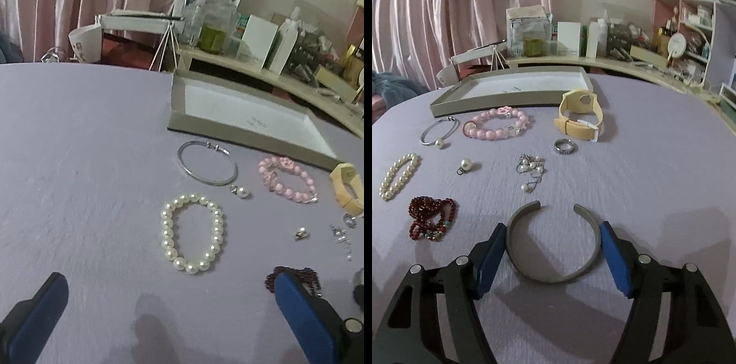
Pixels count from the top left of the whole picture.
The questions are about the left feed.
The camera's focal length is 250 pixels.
For this photo, is the spot at pixel column 79, row 356 or the spot at pixel column 155, row 330 closer to the camera?
(A) the spot at pixel column 79, row 356
(B) the spot at pixel column 155, row 330
(A) the spot at pixel column 79, row 356

Measure how far the spot at pixel column 285, row 81 and the spot at pixel column 79, row 356 are from each other.
(A) 38 inches
(B) 54 inches
(A) 38 inches

What is the depth value of the spot at pixel column 74, row 256?
(A) 3 inches
(B) 6 inches
(B) 6 inches

